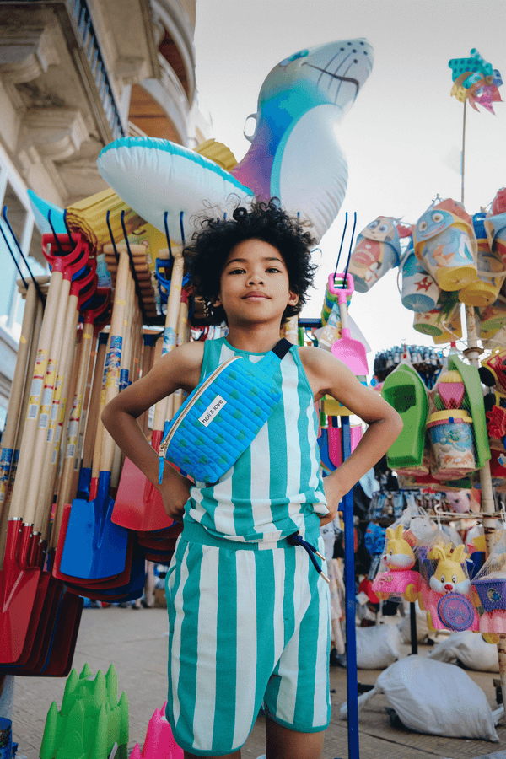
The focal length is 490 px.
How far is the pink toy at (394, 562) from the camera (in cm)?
191.6
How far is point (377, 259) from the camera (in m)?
2.258
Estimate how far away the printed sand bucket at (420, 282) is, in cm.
214.8
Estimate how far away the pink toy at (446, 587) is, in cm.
171.7
